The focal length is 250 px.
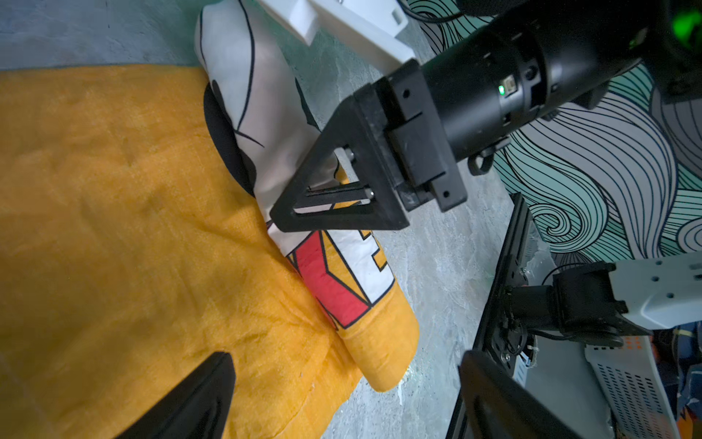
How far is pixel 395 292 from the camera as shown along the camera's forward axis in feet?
0.636

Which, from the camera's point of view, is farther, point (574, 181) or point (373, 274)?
point (574, 181)

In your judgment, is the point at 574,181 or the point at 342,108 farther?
the point at 574,181

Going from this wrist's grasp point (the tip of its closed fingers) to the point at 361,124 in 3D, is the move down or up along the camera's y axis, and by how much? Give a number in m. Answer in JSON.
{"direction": "up", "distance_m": 0.094}

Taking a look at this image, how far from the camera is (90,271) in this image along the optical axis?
0.455 feet

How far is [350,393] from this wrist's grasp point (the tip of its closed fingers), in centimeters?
14.4

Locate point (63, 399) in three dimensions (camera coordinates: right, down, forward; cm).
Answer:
(-14.3, 8.4, 12.3)

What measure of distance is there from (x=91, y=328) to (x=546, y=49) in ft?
0.882

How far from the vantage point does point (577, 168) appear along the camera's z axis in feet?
1.661

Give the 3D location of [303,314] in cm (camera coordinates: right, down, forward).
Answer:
(-3.6, 7.2, 20.1)

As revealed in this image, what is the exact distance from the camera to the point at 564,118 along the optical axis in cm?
47.7

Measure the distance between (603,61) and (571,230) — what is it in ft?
2.008

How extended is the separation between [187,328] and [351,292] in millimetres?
109

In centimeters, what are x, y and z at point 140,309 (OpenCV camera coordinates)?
(-12.4, 5.0, 14.7)

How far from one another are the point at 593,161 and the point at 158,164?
0.697 m

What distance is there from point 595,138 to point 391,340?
570 millimetres

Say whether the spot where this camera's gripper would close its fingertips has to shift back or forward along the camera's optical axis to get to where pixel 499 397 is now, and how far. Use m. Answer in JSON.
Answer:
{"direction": "back", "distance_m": 0.024}

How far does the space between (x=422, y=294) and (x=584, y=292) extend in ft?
0.747

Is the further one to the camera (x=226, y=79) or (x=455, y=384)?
(x=455, y=384)

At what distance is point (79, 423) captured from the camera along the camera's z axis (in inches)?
4.88

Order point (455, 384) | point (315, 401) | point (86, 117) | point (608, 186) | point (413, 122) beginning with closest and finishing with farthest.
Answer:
point (413, 122) → point (86, 117) → point (315, 401) → point (455, 384) → point (608, 186)

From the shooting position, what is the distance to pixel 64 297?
0.131 m

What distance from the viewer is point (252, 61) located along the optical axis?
0.569ft

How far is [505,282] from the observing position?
413 mm

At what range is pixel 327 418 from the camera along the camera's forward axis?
0.194m

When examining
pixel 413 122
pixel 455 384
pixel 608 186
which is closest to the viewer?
pixel 413 122

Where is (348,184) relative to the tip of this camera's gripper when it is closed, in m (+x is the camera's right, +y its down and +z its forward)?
(0.001, -0.071, 0.053)
